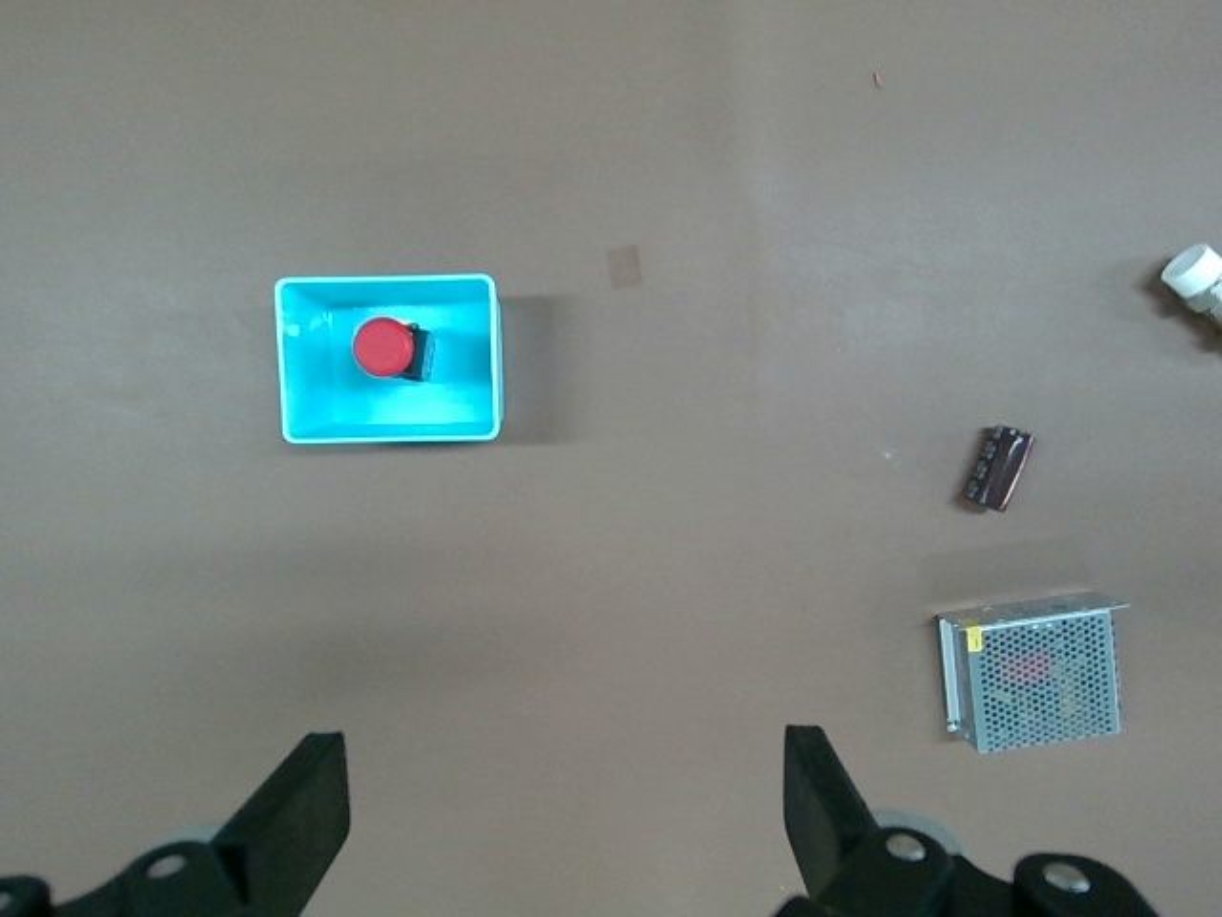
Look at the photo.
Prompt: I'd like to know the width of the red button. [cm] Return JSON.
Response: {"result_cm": 3.7}

